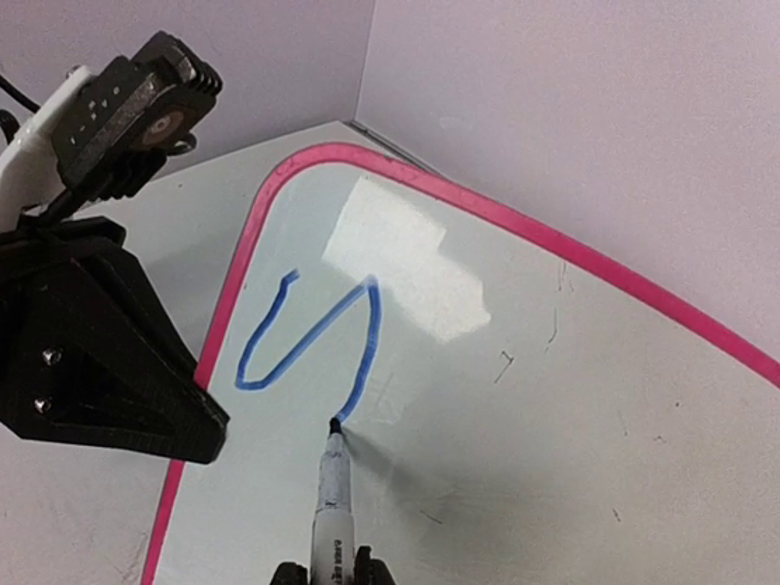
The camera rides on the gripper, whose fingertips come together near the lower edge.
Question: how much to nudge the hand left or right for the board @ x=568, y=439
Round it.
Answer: 6 centimetres to the right

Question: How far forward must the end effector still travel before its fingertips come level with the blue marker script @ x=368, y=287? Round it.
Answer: ~6 centimetres

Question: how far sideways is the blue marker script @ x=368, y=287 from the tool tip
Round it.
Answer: 1 centimetre to the right

